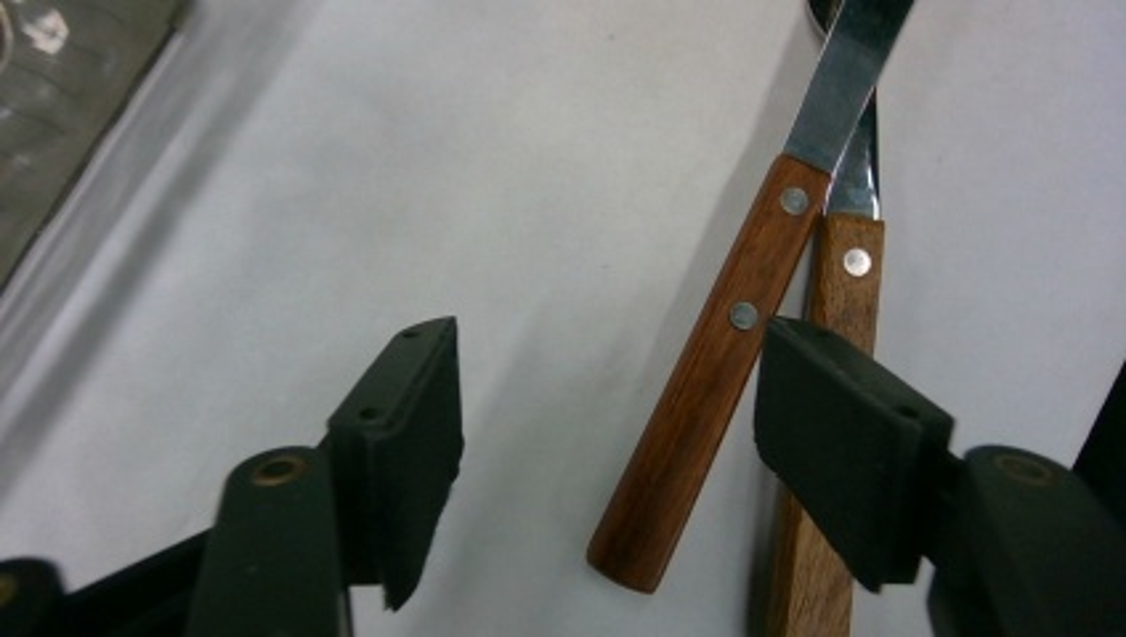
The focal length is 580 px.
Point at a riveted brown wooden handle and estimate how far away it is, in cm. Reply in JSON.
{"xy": [636, 537], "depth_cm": 12.5}
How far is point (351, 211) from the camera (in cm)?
13.6
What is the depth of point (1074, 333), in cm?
13.5
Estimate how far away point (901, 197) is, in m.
0.138
